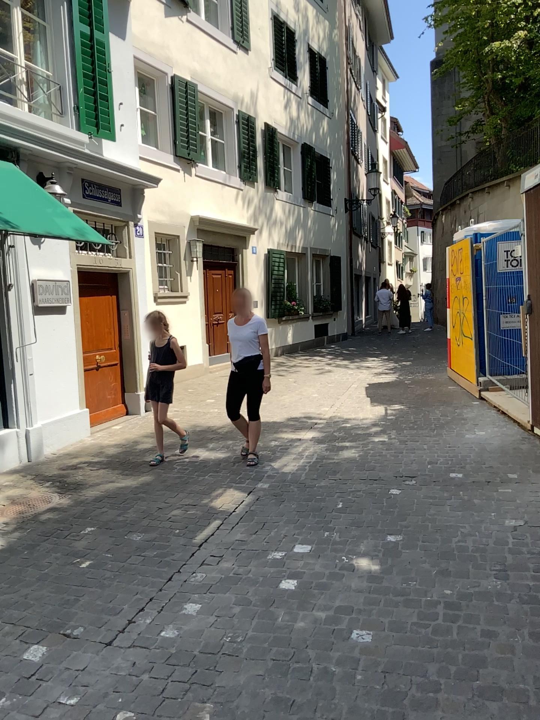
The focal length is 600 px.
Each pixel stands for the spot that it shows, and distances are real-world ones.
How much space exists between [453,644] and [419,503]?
1707 mm

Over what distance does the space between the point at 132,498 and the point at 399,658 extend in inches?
107

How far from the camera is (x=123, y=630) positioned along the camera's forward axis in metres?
2.89

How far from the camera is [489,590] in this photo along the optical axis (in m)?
2.99

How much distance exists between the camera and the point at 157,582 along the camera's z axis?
132 inches

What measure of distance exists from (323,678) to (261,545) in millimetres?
1346

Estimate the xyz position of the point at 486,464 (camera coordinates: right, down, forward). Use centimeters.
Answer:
(179, 88, 498)

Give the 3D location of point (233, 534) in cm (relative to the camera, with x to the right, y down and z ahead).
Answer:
(-25, 116, 395)

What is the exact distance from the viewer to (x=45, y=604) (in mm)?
3133

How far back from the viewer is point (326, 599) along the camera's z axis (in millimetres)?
3047

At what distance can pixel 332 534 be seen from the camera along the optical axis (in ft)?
12.6

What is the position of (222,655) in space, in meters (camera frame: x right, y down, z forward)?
(-0.22, 1.31, 2.64)

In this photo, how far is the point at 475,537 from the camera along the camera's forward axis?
362cm

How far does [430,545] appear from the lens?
11.7ft

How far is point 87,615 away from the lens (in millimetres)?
3020
